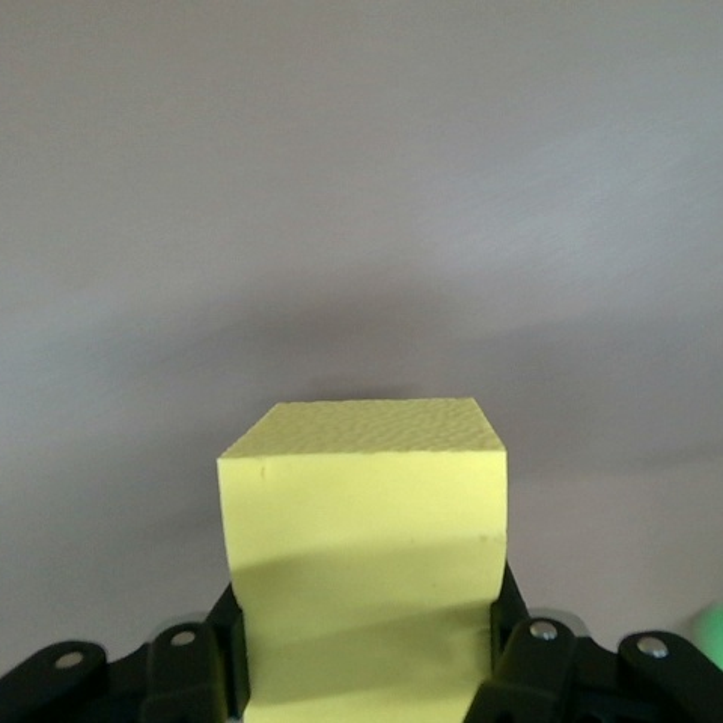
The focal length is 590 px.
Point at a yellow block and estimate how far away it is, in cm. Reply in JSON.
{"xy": [362, 505], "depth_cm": 12.5}
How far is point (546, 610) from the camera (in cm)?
26.7
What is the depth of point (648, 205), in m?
0.237
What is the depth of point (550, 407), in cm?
25.2
